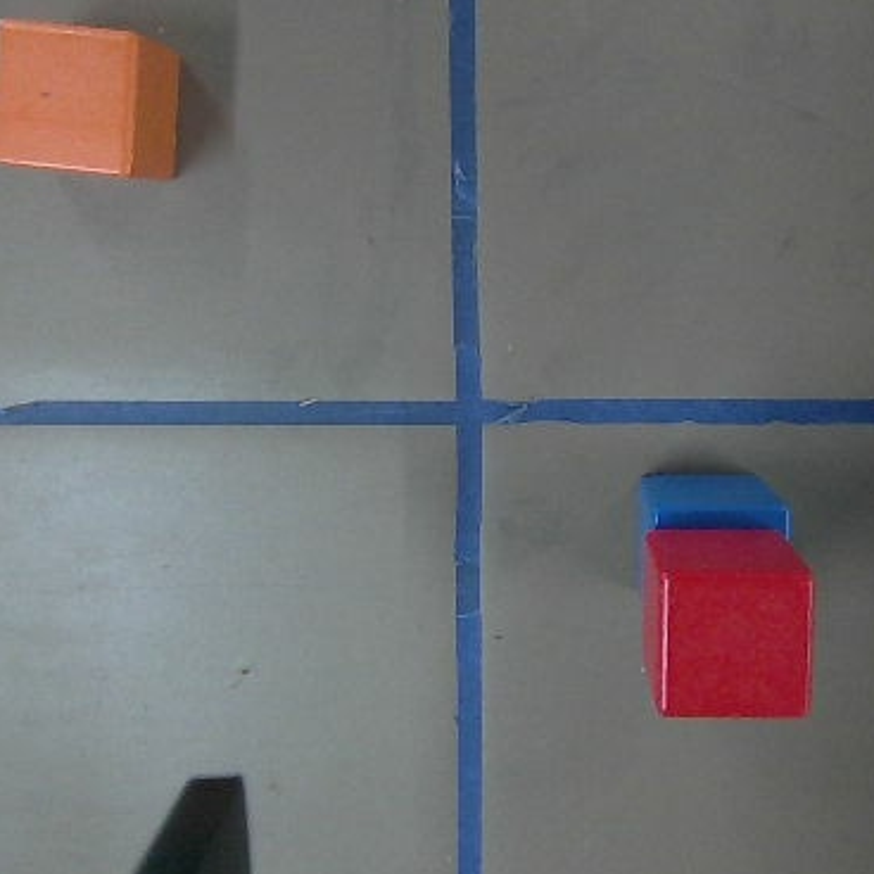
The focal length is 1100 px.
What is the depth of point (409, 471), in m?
0.445
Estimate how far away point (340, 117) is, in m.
0.423
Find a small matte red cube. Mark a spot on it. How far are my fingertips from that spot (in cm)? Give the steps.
Where the fingertips would meet: at (575, 794), depth: about 16.0 cm
Small matte red cube: at (723, 592), depth: about 35.1 cm
Ahead = object depth - fingertip depth = 35.1 - 16.0 = 19.1 cm
Right of the fingertips: about 6.1 cm
Down from the fingertips: about 0.5 cm
Straight-line distance = sqrt(ahead^2 + right^2 + down^2) = sqrt(19.1^2 + 6.1^2 + 0.5^2) = 20.1 cm
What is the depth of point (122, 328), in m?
0.438
